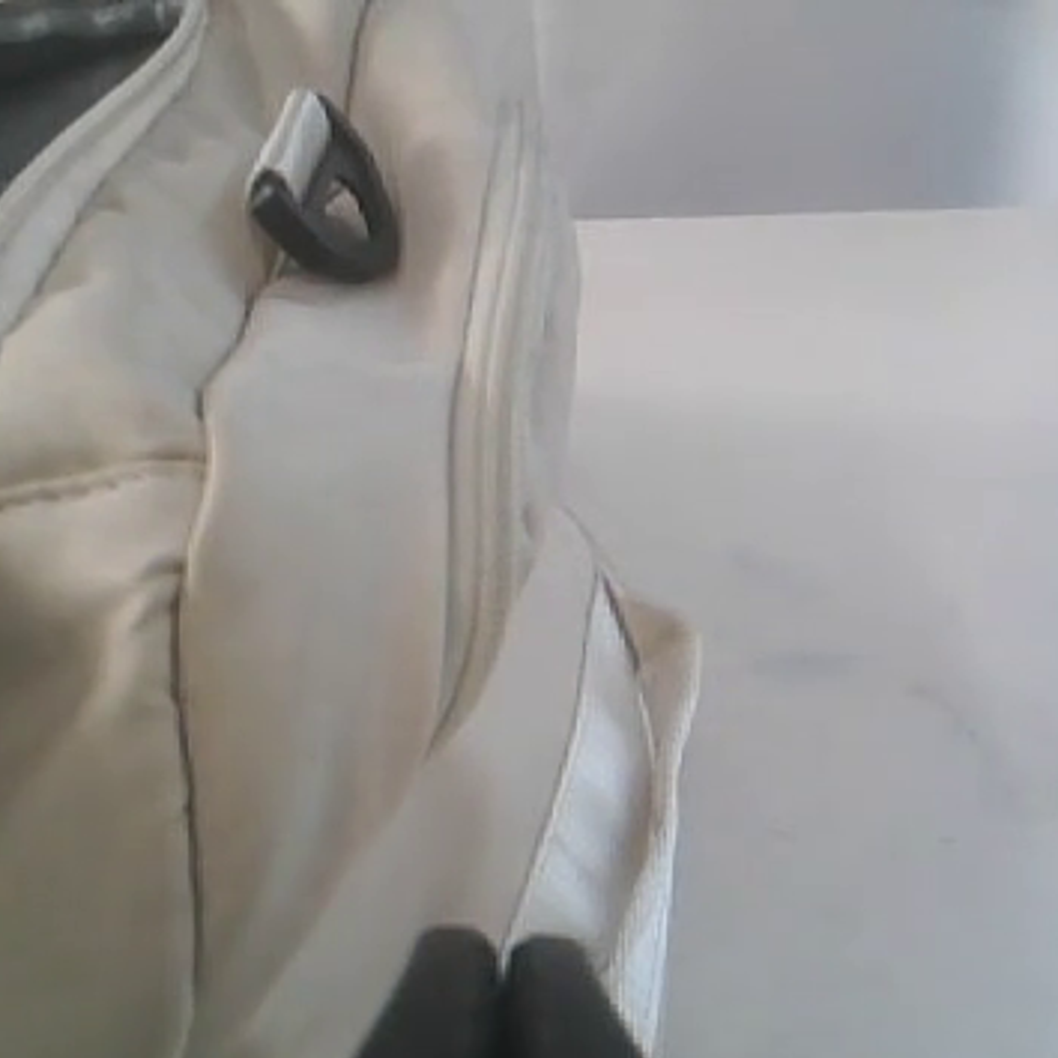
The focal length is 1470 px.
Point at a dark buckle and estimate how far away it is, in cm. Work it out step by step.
Position in the image: (330, 180)
Endpoints: (273, 136), (383, 277)
Span in pixels = sqrt((383 - 273)^2 + (277 - 136)^2) = 179 px
Physical span ≈ 3.1 cm
Depth = focal length * physical span / span in pixels = 1470 * 3.1 / 179 = 25.5 cm
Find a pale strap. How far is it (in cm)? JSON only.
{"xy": [611, 811], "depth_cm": 34.2}
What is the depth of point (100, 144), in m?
0.252
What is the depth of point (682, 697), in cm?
36.9
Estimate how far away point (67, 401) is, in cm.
19.2
